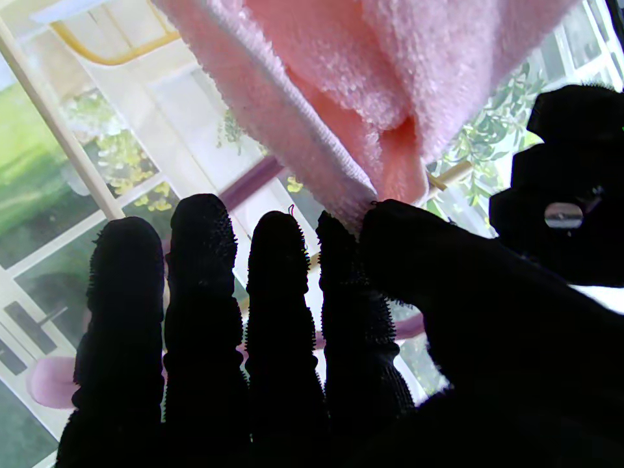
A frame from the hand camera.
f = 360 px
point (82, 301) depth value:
428 millimeters
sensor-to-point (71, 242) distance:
422 millimeters
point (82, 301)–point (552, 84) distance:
850 millimeters
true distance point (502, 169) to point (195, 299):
726 millimeters
